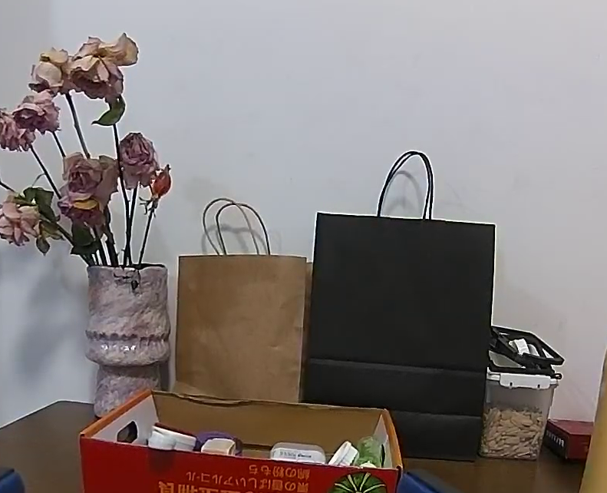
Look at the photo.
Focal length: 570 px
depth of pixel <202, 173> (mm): 904
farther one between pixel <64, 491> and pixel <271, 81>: pixel <271, 81>
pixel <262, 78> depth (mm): 896
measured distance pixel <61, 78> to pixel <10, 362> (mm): 544
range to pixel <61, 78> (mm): 714
